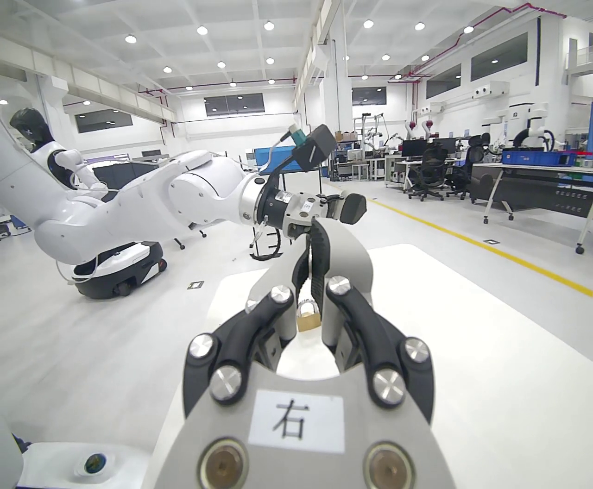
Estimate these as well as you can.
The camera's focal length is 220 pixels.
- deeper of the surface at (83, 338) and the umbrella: no umbrella in view
